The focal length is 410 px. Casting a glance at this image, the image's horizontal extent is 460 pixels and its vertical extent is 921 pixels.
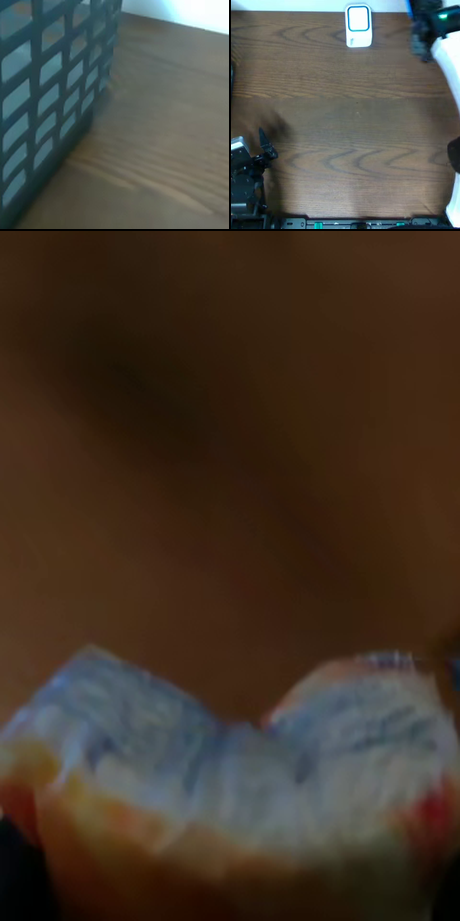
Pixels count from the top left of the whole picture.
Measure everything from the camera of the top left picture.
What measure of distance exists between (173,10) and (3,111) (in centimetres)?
45.6

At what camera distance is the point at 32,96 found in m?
0.235

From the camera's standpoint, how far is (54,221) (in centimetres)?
30.7

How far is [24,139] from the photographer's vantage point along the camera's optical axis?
24.8 centimetres

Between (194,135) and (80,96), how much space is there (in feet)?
0.447

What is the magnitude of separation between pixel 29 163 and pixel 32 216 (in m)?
0.060

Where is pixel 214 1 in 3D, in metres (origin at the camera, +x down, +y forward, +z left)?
(-0.162, 0.594, -0.144)

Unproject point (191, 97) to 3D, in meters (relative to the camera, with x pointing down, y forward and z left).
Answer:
(-0.019, 0.461, -0.086)

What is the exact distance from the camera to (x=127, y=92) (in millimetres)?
461

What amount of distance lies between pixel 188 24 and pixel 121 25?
0.105 m

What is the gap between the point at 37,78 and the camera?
23.3 cm

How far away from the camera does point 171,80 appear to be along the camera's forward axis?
1.601 ft

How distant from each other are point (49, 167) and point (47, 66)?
0.087 metres

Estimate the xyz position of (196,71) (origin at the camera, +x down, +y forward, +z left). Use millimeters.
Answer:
(-52, 509, -102)

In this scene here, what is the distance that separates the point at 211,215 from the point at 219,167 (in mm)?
60

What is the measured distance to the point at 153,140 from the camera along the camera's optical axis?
1.291 ft

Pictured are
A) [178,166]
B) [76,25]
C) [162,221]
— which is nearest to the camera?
[76,25]

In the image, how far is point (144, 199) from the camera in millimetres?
330

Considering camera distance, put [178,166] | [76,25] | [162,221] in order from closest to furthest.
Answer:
[76,25] < [162,221] < [178,166]

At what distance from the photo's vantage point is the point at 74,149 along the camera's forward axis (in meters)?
0.375

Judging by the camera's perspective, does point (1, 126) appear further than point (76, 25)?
No
